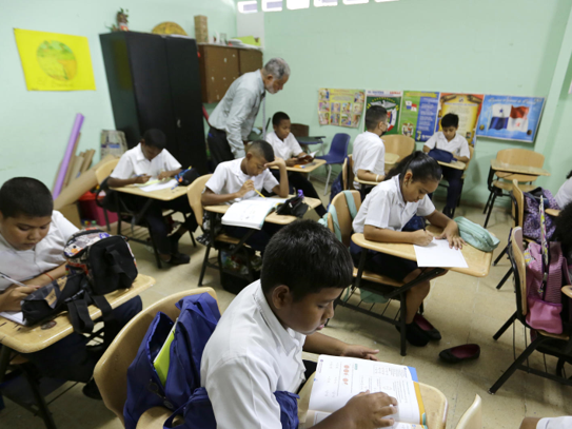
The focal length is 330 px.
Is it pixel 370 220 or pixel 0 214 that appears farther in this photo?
pixel 370 220

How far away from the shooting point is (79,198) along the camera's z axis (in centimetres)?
382

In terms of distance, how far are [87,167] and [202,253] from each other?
1.92 metres

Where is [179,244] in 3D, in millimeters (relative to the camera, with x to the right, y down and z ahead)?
(-1156, 332, 3688)

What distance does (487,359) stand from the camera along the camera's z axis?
6.59 ft

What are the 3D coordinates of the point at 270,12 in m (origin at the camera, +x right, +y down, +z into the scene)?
(-0.25, -3.39, 5.75)

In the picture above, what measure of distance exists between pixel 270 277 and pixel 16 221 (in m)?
1.10

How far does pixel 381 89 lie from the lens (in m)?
5.13

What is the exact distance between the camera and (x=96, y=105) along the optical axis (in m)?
4.23

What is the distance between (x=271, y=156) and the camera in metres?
2.63

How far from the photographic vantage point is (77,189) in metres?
3.78

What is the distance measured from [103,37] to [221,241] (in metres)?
3.20

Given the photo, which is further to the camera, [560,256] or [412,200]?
[412,200]

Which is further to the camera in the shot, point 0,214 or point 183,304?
point 0,214

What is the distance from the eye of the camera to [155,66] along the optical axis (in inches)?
170

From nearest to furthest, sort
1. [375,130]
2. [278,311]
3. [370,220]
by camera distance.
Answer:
[278,311] < [370,220] < [375,130]

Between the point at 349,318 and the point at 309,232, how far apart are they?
180 centimetres

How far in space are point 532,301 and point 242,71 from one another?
5.40 metres

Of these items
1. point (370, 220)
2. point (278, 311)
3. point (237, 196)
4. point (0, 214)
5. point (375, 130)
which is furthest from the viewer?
point (375, 130)

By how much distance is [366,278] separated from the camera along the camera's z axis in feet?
6.77

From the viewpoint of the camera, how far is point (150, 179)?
3.17 metres

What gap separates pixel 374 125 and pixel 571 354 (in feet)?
8.24

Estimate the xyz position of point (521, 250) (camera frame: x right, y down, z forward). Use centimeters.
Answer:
(121, 19, 165)
